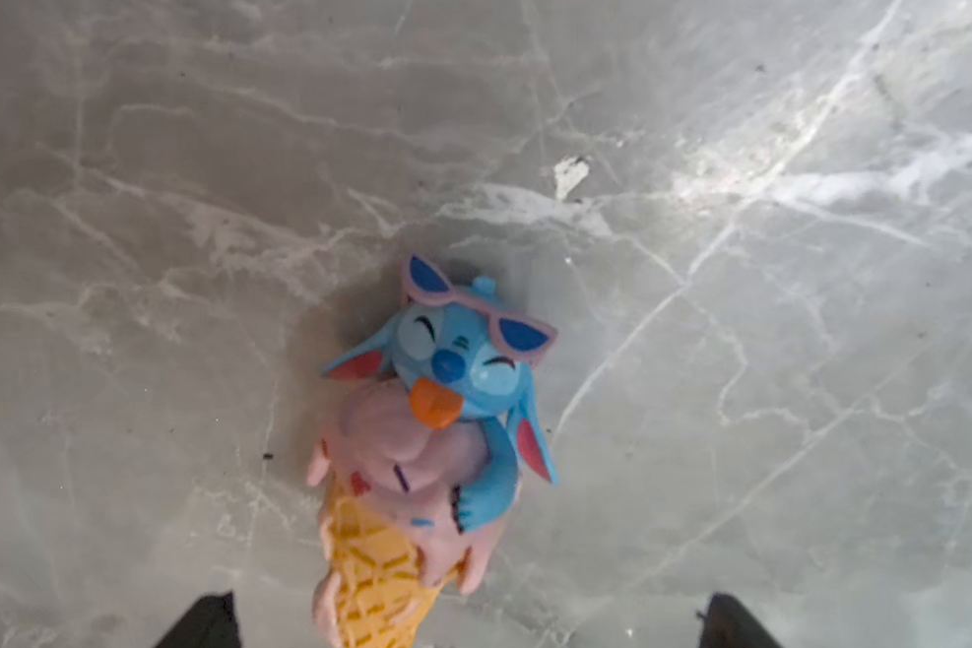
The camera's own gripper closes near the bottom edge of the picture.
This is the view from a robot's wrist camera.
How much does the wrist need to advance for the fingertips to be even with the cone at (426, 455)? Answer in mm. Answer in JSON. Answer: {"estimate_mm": 26}
